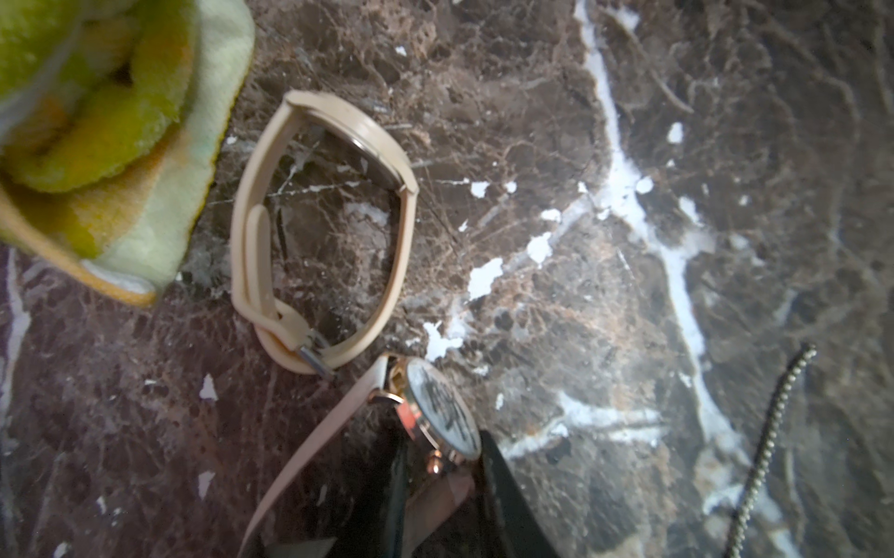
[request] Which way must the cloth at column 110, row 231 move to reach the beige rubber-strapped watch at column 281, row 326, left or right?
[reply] right
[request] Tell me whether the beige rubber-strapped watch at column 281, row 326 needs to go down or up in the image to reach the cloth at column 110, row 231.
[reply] up
